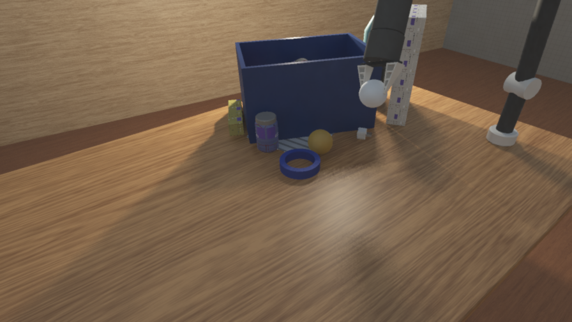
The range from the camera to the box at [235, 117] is 980 millimetres.
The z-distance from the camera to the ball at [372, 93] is 636 millimetres.
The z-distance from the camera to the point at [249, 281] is 554 millimetres.
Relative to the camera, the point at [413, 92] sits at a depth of 1189 millimetres.
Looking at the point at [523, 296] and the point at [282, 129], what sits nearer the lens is the point at [282, 129].
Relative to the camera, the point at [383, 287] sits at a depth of 536 millimetres.
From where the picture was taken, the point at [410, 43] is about 853 millimetres away.
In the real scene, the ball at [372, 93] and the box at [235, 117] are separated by 473 millimetres, point to point.
